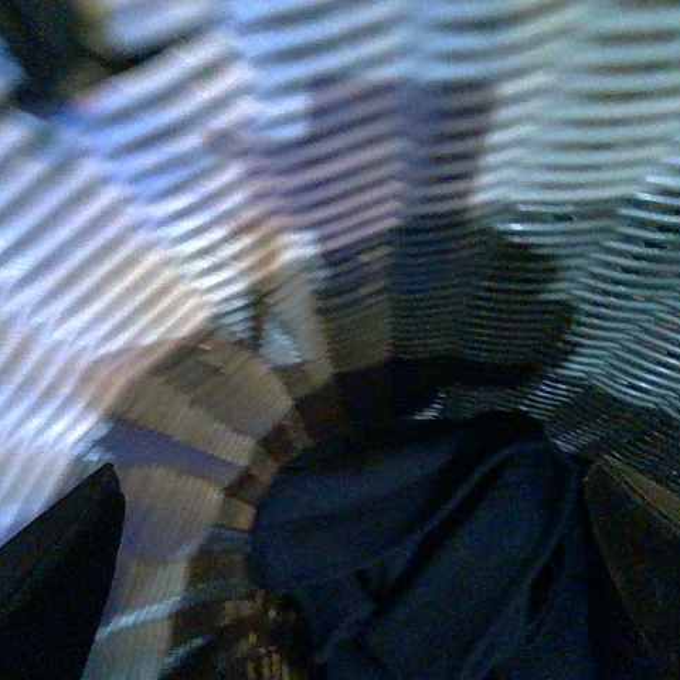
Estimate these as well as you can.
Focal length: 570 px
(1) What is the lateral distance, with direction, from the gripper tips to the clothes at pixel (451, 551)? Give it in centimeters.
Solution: Right: 7.6 cm
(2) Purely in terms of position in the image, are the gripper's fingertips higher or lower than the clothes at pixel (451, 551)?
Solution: Higher
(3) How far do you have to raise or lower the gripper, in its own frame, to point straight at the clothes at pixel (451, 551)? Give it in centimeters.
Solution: Down: 17.7 cm
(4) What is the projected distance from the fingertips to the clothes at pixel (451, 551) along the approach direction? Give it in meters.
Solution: 0.131 m
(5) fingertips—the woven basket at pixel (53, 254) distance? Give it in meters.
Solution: 0.088 m
